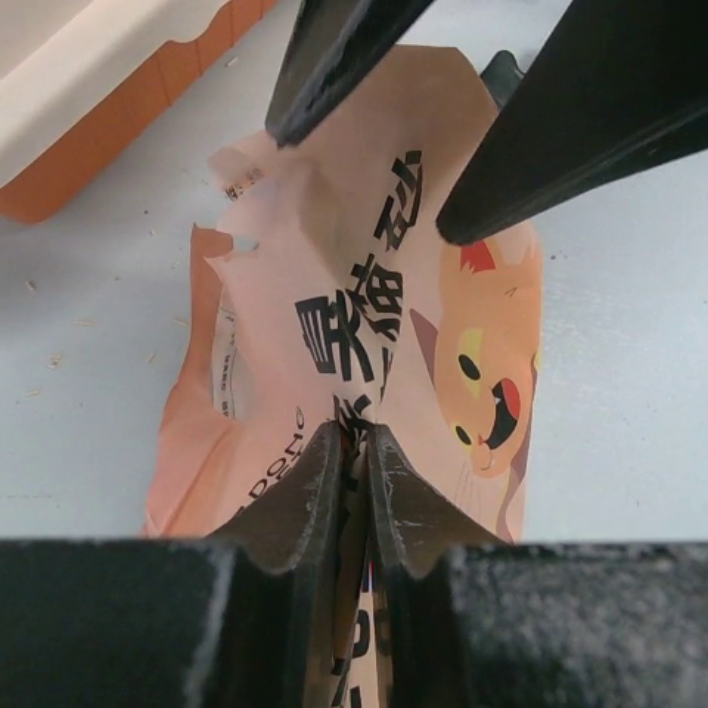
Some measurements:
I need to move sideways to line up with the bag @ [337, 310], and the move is 0.004m to the left.
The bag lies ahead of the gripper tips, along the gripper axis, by 0.016m.
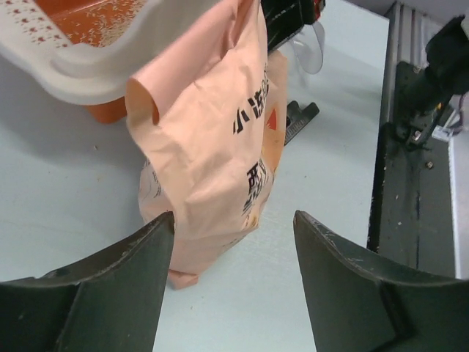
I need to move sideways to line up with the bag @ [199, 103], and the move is 0.015m to the left.
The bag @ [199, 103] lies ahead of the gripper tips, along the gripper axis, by 0.026m.
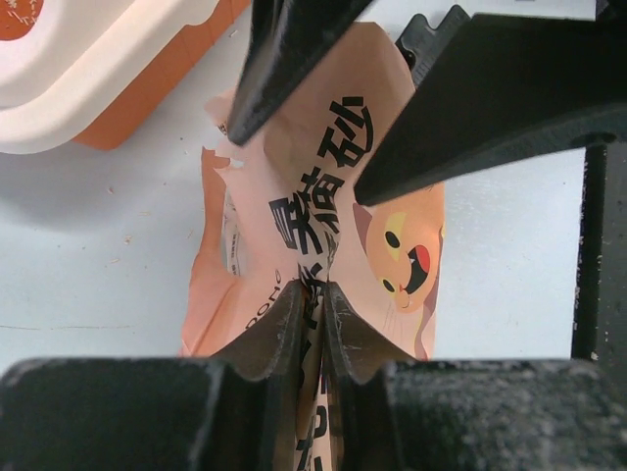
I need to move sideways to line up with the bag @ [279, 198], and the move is 0.012m to the left.
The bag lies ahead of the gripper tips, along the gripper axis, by 0.020m.
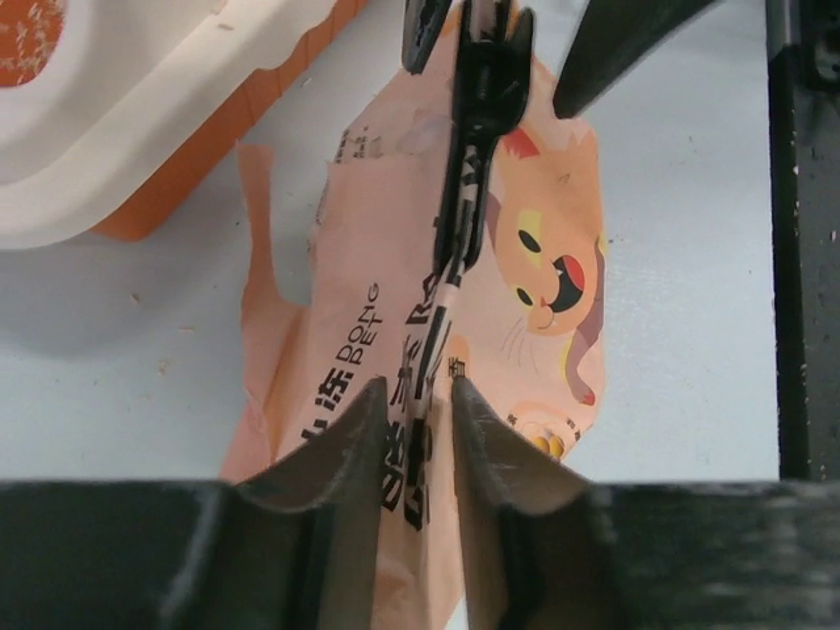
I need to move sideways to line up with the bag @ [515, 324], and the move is 0.036m to the right.
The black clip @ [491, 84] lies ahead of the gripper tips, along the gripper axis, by 0.060m.
